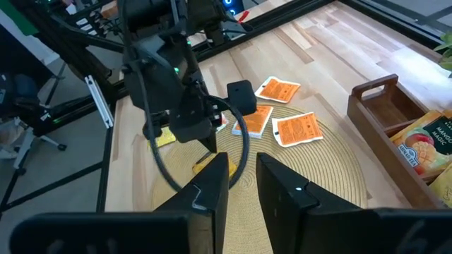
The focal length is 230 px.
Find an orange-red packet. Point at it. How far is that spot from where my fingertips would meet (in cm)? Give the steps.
Where the fingertips would meet: at (246, 164), depth ≈ 10.9 cm
Orange-red packet: at (297, 130), depth ≈ 42.0 cm
Ahead = object depth − fingertip depth = 42.0 − 10.9 = 31.1 cm
Right of the fingertips ≈ 12.4 cm
Down from the fingertips ≈ -0.8 cm
Total distance = √(ahead² + right² + down²) = √(31.1² + 12.4² + (-0.8)²) = 33.5 cm
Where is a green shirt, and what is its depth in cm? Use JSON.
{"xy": [29, 30], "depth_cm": 54.2}
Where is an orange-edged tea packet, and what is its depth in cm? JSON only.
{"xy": [256, 120], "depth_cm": 46.8}
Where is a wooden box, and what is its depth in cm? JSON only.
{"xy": [383, 111], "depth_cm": 38.8}
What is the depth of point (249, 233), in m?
0.342
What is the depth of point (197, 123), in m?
0.290
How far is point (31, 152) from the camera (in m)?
2.265
